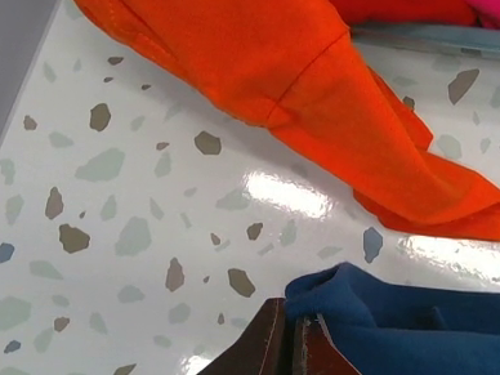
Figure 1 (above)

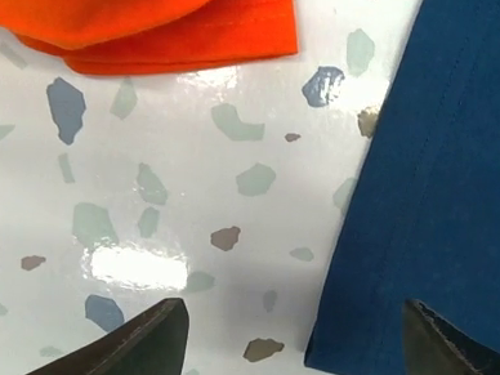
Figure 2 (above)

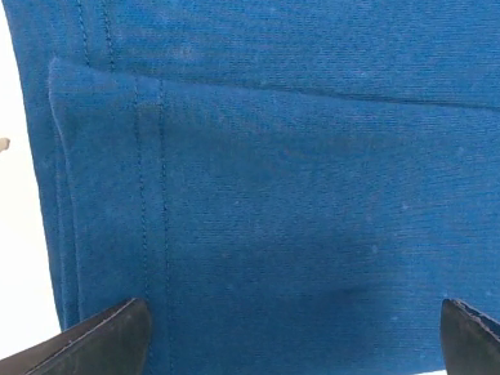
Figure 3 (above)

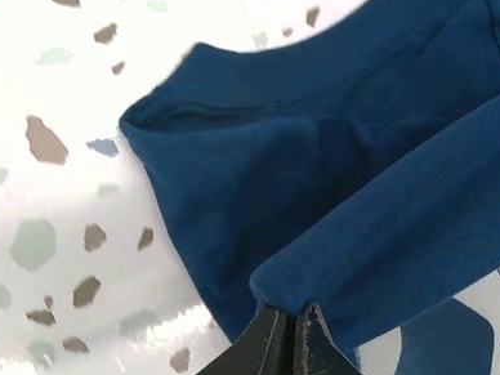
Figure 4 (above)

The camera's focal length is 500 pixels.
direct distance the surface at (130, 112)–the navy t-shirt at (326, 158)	3.4 inches
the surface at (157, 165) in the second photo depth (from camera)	7.2 inches
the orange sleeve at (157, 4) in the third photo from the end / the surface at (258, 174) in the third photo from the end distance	2.5 inches
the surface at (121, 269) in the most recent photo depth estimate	8.6 inches
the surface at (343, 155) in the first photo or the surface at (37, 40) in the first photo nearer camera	the surface at (343, 155) in the first photo
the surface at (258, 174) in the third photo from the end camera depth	7.1 inches
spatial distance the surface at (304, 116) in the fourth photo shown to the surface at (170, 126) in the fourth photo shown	2.4 inches
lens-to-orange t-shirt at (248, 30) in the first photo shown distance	9.3 inches
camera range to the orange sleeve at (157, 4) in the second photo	5.7 inches
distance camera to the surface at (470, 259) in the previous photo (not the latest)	6.9 inches
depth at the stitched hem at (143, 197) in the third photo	6.1 inches
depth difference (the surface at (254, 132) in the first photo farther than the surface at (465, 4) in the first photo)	3.4 inches
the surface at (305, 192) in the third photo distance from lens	6.4 inches
